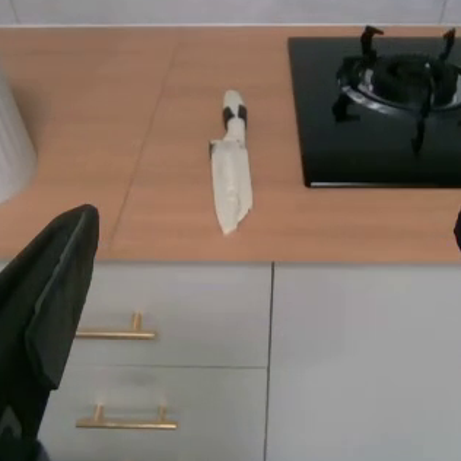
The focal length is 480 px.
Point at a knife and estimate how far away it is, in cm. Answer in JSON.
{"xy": [234, 193], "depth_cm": 49.3}
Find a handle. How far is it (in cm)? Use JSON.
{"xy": [136, 333], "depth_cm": 54.1}
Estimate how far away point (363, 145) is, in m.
0.570
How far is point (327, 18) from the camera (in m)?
0.875
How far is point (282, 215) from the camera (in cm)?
48.3
